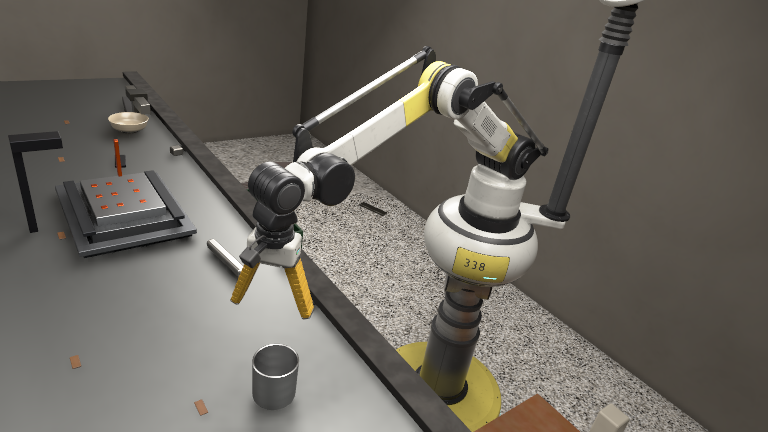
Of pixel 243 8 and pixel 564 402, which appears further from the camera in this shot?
pixel 243 8

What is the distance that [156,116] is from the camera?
2263 mm

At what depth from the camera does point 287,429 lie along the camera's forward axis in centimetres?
98.5

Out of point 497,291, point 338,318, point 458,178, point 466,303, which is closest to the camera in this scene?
point 338,318

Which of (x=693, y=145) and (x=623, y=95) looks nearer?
(x=693, y=145)

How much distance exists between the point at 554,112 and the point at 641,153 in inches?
18.59

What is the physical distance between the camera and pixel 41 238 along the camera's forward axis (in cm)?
139.2

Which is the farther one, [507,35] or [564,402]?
[507,35]

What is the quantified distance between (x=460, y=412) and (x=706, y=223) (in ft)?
4.068

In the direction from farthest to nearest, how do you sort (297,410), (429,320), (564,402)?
(429,320) > (564,402) > (297,410)

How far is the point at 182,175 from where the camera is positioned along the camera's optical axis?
1.820 meters

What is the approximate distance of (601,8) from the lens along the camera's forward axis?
7.309ft

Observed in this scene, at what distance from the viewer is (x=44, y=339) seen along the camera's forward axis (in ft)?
3.582

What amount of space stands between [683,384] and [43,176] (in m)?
2.624

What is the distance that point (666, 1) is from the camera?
6.610 ft

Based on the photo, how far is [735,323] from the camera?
203.0 cm

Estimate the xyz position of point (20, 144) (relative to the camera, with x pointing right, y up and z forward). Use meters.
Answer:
(-0.905, 0.178, 1.283)

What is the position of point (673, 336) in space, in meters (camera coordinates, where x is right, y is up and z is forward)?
(1.258, -0.524, 2.241)

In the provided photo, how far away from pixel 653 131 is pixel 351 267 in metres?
1.619

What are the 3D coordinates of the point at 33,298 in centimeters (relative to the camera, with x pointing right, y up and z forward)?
(-81.0, -19.1, 119.2)

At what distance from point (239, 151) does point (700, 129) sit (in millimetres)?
3091

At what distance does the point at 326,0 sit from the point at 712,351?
336.7 centimetres

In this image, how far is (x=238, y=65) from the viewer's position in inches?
154.18
